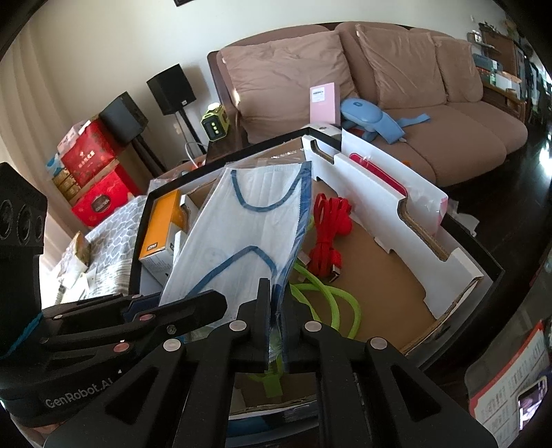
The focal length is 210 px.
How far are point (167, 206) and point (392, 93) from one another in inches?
42.80

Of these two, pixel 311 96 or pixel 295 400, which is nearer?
pixel 295 400

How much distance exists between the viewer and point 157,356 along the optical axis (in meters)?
0.06

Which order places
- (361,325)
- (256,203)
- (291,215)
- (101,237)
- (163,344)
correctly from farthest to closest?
1. (101,237)
2. (256,203)
3. (291,215)
4. (361,325)
5. (163,344)

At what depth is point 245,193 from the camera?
206mm

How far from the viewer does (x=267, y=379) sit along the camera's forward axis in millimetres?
123

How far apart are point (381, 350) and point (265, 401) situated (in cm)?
10.8

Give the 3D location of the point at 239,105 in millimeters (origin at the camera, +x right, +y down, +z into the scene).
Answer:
(-129, -520, 782)

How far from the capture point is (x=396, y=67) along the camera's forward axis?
69.3 cm

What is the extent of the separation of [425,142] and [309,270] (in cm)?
75.7

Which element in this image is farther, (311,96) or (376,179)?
(311,96)

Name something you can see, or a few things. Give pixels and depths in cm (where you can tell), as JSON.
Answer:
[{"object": "green cable", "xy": [331, 303]}, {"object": "cardboard box", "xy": [386, 261], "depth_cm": 16.5}, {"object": "sofa", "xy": [448, 103]}, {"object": "bagged face mask", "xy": [248, 237], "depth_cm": 17.1}]

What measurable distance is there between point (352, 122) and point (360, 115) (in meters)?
0.07

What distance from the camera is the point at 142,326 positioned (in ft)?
0.24

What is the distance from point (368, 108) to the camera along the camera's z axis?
1.967ft

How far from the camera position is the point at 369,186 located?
0.16m

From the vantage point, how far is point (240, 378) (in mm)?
135

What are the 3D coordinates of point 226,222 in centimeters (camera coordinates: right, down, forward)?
(-3.7, -0.6, 17.9)
